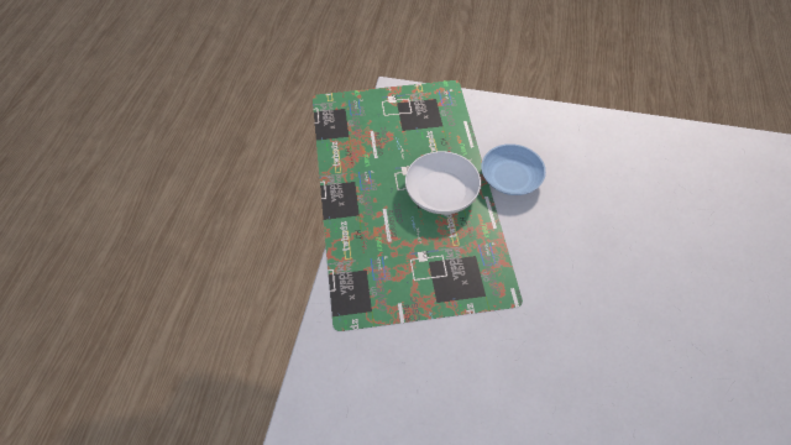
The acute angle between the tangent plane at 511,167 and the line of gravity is 87 degrees.
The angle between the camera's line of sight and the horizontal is 57 degrees.
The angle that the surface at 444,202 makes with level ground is 1 degree.
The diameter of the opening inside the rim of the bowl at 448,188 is 12 centimeters.
